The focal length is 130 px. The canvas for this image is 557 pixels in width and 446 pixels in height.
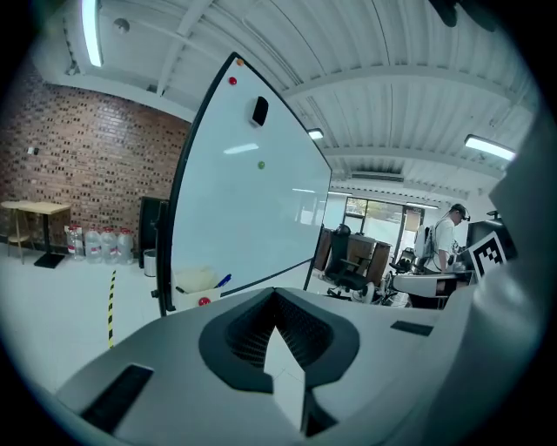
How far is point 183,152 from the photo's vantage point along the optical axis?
0.941 ft

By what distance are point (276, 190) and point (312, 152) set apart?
1.556 feet

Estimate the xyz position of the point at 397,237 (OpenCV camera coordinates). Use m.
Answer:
(4.093, 0.537, 3.493)

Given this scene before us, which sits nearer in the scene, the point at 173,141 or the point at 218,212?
the point at 218,212

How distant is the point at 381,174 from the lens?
278.4 cm

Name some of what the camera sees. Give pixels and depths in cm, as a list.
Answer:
- green magnet [261, 165]: 51.1 cm

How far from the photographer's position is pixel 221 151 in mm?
369

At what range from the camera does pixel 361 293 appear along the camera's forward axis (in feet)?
6.630

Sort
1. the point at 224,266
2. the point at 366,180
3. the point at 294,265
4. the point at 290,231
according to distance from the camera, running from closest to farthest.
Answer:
1. the point at 224,266
2. the point at 290,231
3. the point at 294,265
4. the point at 366,180

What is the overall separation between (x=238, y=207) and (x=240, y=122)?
1.014 feet

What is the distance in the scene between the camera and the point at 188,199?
32.6 centimetres

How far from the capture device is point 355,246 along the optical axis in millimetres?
2143

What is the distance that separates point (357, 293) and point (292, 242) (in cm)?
234.2

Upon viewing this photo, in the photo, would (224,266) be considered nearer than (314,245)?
Yes

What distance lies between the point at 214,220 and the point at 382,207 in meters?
5.134

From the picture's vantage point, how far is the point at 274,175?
0.585 metres

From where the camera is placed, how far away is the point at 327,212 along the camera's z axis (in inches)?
179.78

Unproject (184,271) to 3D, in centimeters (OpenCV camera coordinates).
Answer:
(-28.2, 15.3, 34.0)
